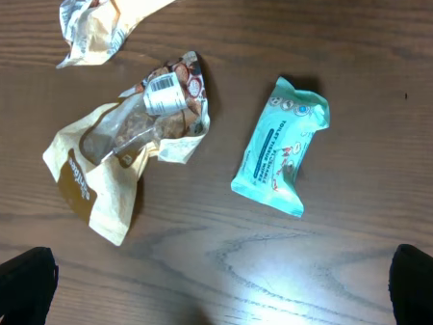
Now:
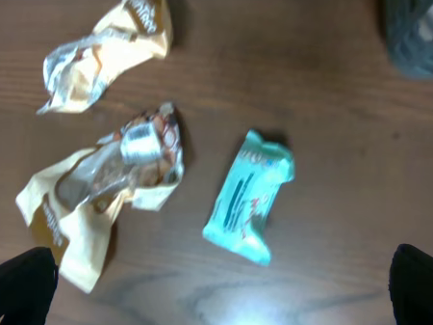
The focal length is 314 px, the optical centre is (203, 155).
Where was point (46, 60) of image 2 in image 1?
[62, 7]
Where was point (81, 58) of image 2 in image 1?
[98, 4]
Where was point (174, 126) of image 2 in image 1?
[199, 75]
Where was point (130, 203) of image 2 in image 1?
[156, 157]
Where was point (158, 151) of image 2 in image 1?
[183, 102]
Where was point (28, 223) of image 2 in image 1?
[56, 178]
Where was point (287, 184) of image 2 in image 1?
[321, 132]
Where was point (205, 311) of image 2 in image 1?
[234, 263]
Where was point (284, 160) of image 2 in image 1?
[318, 106]
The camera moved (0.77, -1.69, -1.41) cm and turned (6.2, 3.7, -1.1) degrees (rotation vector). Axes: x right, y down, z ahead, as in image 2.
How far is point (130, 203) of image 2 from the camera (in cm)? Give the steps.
Same point in image 1: (156, 157)
Lens distortion: small
Corrected for the turn = (156, 157) rotated by (-6.2, -3.7, 1.1) degrees = (134, 190)
Parallax in y = 190 - 203 = -13 px
Pixels from centre = 190 - 155 = 35 px
Depth = (focal length * move down - pixels from centre * move ahead) / parallax = (314 * (-1.69) - 35 * (-1.41)) / (-13) = (-530.66 - (-49.35)) / (-13) = -481.31 / (-13) = 37.0 cm
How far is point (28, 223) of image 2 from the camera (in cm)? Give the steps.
Same point in image 1: (56, 178)
Lens distortion: small
Corrected for the turn = (56, 178) rotated by (-6.2, -3.7, 1.1) degrees = (27, 211)
Parallax in y = 211 - 223 = -12 px
Pixels from centre = 211 - 155 = 56 px
Depth = (focal length * move down - pixels from centre * move ahead) / parallax = (314 * (-1.69) - 56 * (-1.41)) / (-12) = (-530.66 - (-78.96)) / (-12) = -451.7 / (-12) = 37.6 cm
